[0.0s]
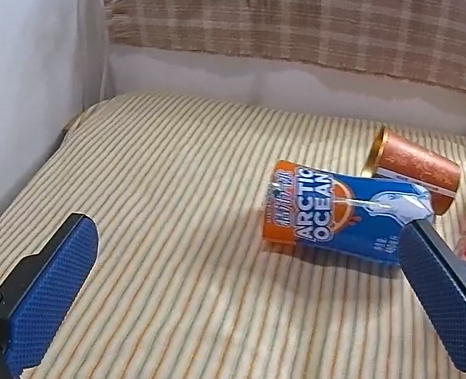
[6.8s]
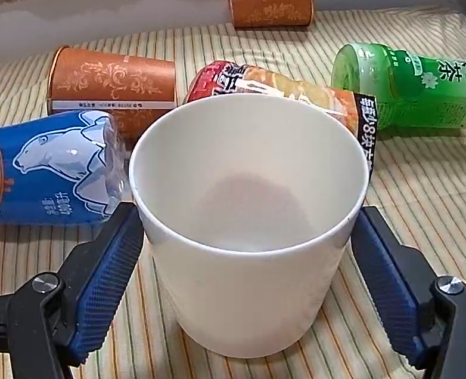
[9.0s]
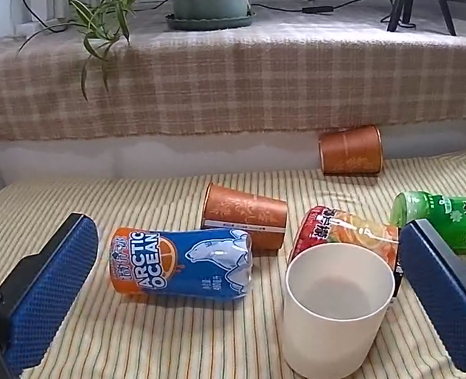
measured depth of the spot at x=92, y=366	0.274 meters
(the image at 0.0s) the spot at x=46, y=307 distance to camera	0.082 meters
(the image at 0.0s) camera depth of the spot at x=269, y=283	0.270 meters
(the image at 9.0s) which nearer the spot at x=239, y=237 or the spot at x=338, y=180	the spot at x=239, y=237
